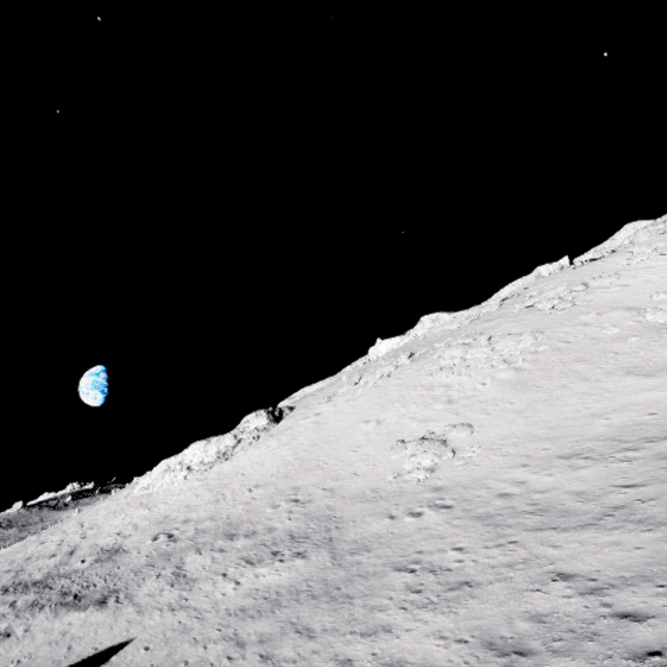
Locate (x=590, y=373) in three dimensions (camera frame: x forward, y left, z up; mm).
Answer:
(23756, -13398, -2170)

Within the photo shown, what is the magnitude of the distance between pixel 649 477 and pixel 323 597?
10.3 meters

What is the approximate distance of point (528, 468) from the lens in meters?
17.4

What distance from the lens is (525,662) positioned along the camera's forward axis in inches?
323

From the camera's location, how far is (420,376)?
1324 inches

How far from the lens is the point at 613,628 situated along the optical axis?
27.1 ft

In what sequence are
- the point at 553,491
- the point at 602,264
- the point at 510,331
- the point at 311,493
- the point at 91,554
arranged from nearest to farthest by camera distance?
1. the point at 553,491
2. the point at 311,493
3. the point at 91,554
4. the point at 510,331
5. the point at 602,264

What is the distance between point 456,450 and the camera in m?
21.4

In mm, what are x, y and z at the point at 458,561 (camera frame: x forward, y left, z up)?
(12656, -3534, -6537)

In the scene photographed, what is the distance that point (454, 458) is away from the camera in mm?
20709

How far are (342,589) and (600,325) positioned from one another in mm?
24317

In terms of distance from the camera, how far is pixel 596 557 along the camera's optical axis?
10588 mm

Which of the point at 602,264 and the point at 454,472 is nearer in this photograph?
the point at 454,472

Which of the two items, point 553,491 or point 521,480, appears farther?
point 521,480

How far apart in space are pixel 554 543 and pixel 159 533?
21718mm

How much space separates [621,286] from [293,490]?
97.1 ft

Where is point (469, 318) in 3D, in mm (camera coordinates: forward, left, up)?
(42600, -12742, 1216)

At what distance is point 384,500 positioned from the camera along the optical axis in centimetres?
1920

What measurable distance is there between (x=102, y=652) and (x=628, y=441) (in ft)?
64.1

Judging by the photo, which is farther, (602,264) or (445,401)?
(602,264)

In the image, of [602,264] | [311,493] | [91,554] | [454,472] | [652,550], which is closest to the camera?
[652,550]

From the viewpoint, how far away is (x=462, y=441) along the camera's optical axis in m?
22.1

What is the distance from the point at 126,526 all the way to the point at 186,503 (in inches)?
175
